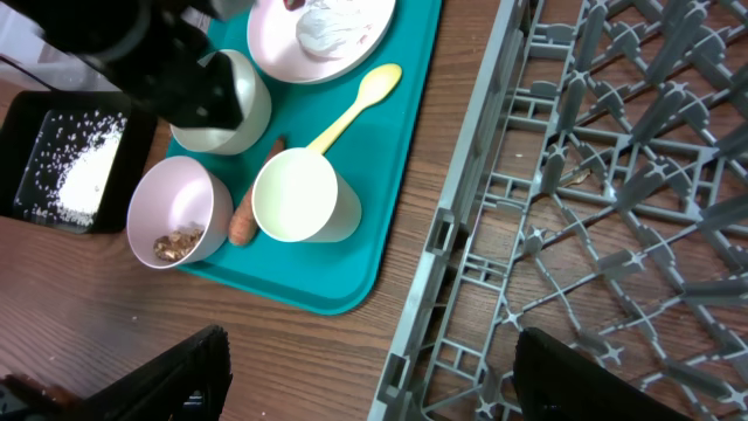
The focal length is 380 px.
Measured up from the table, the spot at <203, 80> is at 14.2 centimetres.
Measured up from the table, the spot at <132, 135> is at 2.6 centimetres.
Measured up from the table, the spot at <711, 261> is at 0.0 centimetres.
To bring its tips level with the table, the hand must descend 24.2 centimetres.
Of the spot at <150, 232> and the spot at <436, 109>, the spot at <436, 109> is lower.
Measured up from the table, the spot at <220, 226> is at 3.6 centimetres.
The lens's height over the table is 33.6 centimetres.
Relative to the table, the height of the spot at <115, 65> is 18.6 centimetres.
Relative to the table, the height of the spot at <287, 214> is 8.0 centimetres.
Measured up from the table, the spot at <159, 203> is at 3.0 centimetres.
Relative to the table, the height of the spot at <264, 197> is 8.4 centimetres.
